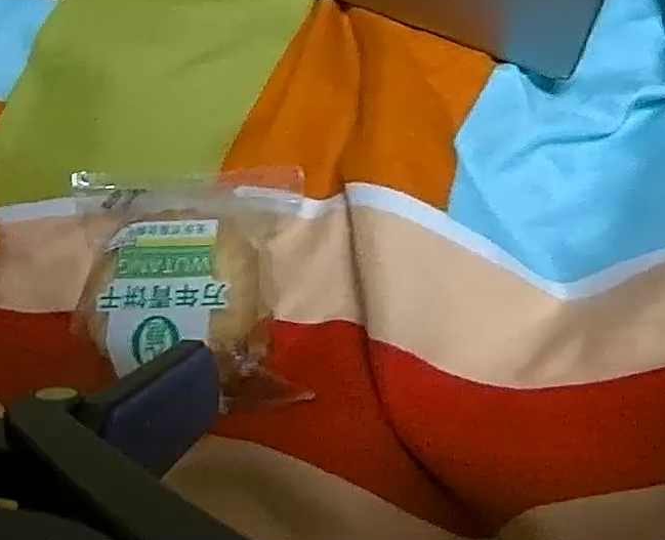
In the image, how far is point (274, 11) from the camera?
0.794ft

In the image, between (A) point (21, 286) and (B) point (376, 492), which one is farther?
(A) point (21, 286)

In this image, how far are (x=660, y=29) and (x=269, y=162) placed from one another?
0.518 ft

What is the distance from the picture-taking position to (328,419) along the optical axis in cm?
17.5

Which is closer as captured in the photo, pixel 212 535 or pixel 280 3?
pixel 212 535

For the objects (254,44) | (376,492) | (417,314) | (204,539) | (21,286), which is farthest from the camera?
(254,44)

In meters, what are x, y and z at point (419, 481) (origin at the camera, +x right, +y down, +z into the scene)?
(0.018, 0.047, 0.164)

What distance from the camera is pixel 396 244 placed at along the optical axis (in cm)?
19.7

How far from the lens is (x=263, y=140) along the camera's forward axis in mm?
221

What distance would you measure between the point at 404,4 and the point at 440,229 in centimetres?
8.2

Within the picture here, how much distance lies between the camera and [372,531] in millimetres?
149

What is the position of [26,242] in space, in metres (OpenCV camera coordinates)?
(-0.092, -0.006, 0.214)

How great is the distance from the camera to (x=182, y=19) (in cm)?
23.8

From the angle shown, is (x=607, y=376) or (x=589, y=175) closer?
(x=607, y=376)

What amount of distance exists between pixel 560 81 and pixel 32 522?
219 millimetres

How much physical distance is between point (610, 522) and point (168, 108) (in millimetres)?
168

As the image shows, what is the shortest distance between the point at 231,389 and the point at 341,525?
0.144 ft

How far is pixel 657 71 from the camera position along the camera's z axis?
0.797 feet

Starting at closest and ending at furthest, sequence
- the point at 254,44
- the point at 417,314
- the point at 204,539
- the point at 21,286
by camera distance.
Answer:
the point at 204,539
the point at 417,314
the point at 21,286
the point at 254,44

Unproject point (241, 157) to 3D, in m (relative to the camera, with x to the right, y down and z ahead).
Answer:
(-0.027, -0.032, 0.219)

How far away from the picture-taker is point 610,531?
12.8 cm

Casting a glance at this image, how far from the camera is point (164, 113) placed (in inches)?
8.77
